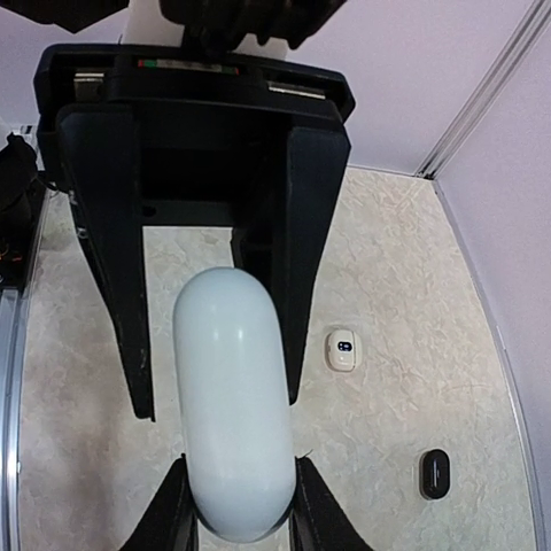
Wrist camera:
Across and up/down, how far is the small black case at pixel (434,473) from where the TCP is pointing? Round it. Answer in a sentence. Slide 25 cm right and 31 cm down.
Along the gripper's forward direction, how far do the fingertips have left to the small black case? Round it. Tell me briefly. The small black case: 20 cm.
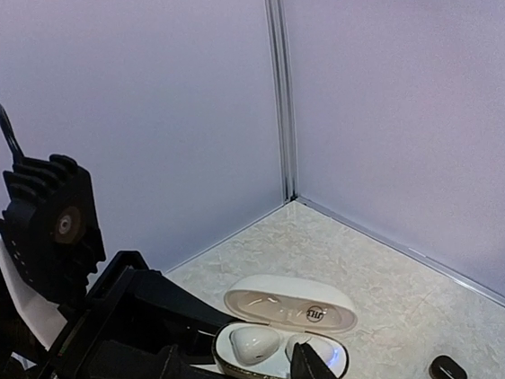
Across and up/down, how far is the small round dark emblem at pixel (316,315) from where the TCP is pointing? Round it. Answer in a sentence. Slide 3 cm right and 0 cm up.
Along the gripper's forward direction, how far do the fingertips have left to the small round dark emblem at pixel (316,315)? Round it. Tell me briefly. The small round dark emblem at pixel (316,315): 2 cm.
